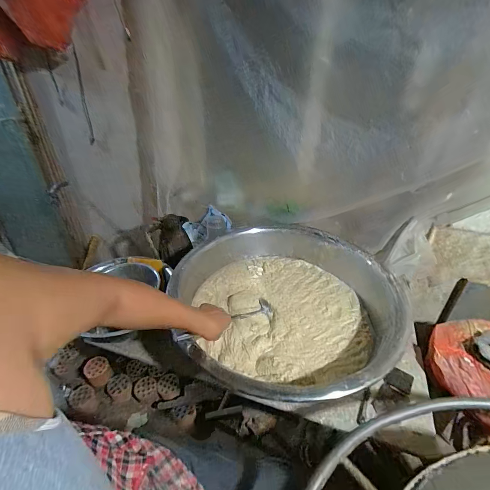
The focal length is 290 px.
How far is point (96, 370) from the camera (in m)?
1.239
